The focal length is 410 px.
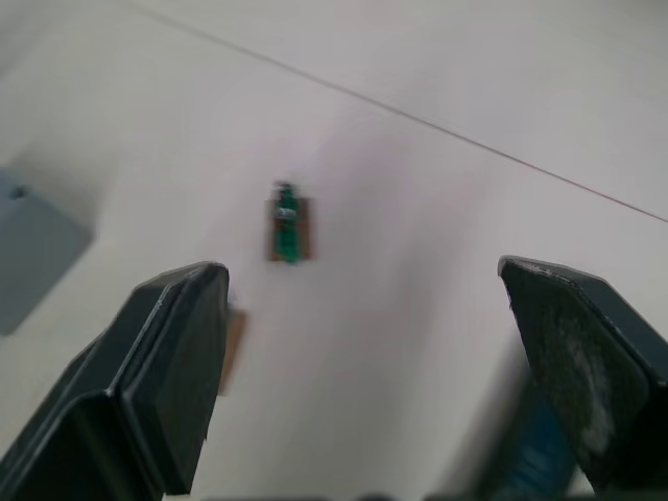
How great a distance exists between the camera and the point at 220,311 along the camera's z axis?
0.296 feet

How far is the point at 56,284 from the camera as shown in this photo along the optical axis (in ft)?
0.756

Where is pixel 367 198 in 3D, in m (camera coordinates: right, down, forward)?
(0.020, -0.029, 0.241)

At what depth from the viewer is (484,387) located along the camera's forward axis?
0.633ft

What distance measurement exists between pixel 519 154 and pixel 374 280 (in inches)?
4.86

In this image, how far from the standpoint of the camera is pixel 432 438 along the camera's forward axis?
0.613 ft

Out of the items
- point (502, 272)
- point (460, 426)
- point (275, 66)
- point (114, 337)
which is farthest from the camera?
point (275, 66)

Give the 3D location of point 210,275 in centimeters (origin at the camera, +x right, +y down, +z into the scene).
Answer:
(-2.5, 0.6, 8.4)

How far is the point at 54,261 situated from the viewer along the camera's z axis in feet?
0.748

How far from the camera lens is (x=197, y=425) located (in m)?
0.074

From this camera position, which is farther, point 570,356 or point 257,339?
point 257,339

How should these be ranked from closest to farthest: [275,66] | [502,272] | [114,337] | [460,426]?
[114,337]
[502,272]
[460,426]
[275,66]

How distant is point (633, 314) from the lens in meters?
0.066

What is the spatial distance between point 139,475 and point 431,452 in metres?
0.155

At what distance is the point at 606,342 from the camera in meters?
0.064

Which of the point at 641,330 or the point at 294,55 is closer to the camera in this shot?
the point at 641,330

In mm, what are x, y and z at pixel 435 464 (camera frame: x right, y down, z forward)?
(46, 98, 183)

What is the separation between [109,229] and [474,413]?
0.225 meters

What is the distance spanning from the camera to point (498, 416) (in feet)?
0.618

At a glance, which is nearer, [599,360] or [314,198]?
[599,360]

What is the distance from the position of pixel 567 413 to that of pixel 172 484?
71mm

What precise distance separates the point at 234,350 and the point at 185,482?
0.144m
